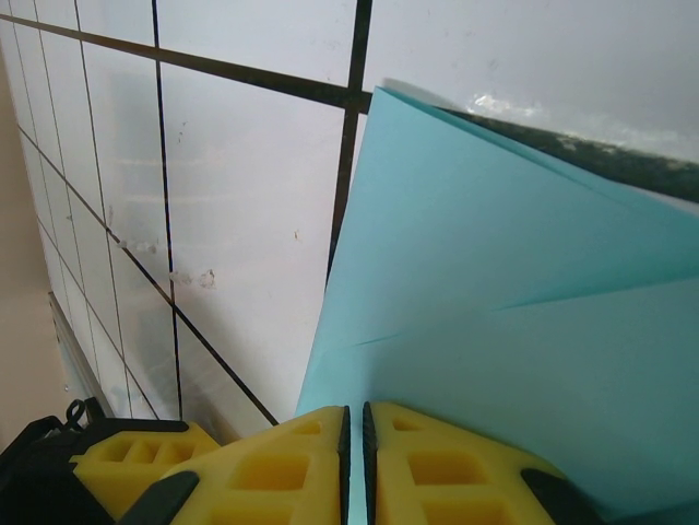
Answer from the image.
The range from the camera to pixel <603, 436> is 6.0 centimeters.
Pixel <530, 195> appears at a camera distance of 6.1 centimeters.
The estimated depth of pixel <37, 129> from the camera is 36.3 centimeters.
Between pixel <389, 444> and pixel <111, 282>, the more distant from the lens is pixel <111, 282>.
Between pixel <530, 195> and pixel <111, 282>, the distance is 27.8 centimeters.
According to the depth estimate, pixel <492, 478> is 6.2 centimeters from the camera.
